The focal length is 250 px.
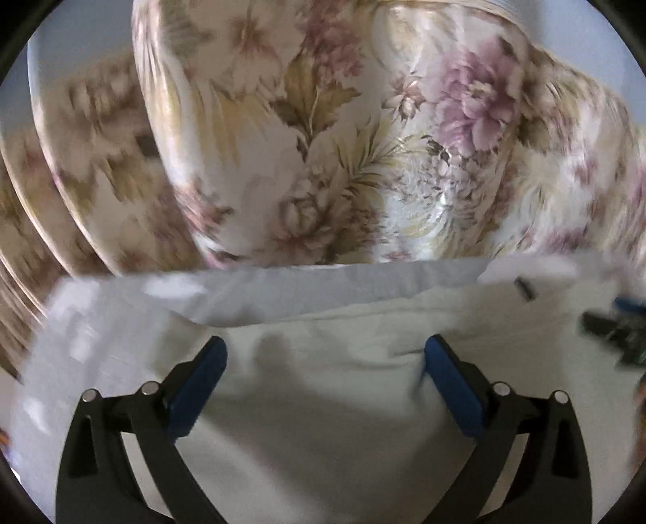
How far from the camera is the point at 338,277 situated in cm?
20.5

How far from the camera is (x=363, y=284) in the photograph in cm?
19.8

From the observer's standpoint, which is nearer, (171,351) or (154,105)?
(154,105)

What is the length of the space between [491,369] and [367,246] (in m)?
0.281

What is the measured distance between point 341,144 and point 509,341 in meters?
0.240

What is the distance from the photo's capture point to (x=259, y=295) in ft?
0.647

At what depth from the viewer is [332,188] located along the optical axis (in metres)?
0.279

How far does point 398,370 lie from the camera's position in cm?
10.6

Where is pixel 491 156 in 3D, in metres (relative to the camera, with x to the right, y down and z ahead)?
(0.169, -0.109, 0.191)

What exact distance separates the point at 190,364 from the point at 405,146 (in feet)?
0.896

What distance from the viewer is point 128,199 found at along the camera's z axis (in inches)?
9.04

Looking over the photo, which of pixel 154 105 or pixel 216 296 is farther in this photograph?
pixel 216 296

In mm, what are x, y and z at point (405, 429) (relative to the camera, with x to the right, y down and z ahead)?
(36, 72, 86)

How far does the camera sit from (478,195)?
0.230 meters

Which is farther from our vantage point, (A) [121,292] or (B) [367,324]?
(A) [121,292]

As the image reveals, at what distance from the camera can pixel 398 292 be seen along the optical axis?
0.622 feet

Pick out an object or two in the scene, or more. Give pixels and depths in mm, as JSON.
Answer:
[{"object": "floral curtain", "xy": [323, 141], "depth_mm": 229}, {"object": "large pale garment", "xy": [323, 411], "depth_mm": 95}]

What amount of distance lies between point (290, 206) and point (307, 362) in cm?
16.3
